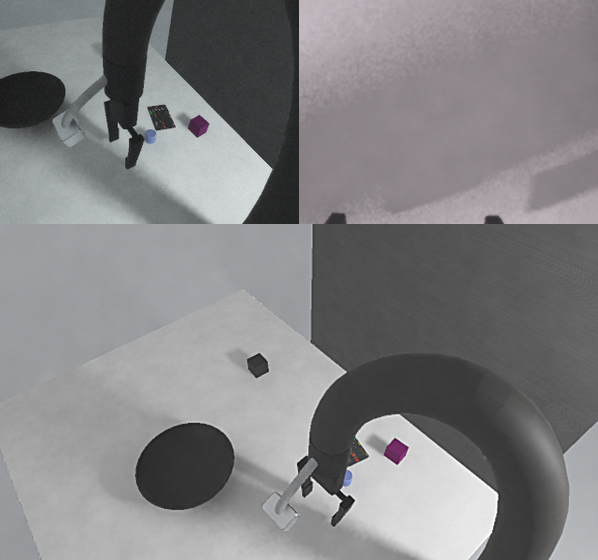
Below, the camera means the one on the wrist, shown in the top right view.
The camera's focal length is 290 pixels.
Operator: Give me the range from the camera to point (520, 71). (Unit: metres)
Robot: That's 0.139 m.
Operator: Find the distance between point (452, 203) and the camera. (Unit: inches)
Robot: Maybe 6.0 in.
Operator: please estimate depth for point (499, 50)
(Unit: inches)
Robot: Around 5.4 in.
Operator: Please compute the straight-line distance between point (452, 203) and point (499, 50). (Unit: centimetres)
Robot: Looks like 8.5 cm.
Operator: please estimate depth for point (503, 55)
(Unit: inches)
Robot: I'd say 5.4 in.
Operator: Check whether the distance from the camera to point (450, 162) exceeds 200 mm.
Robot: No
